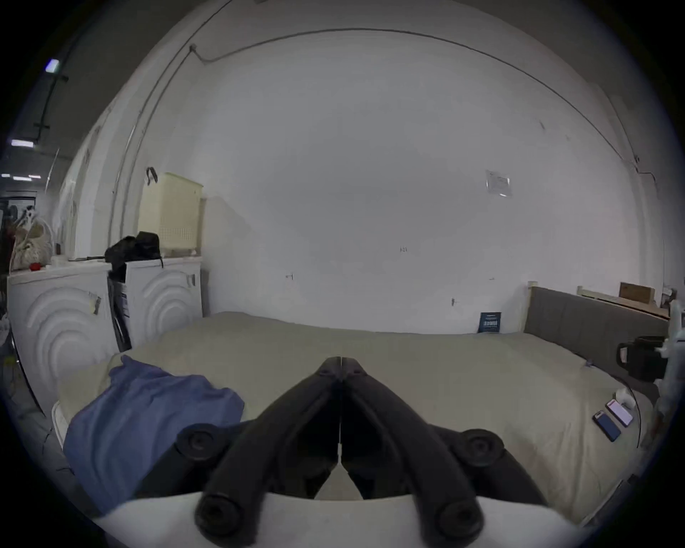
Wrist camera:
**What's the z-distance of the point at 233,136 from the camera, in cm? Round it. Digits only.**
110

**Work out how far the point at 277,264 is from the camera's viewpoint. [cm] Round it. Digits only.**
115

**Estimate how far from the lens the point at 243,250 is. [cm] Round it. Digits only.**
117

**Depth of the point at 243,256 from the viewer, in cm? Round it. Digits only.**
117

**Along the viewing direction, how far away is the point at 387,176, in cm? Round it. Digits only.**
105

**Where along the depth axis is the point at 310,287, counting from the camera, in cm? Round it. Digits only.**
115

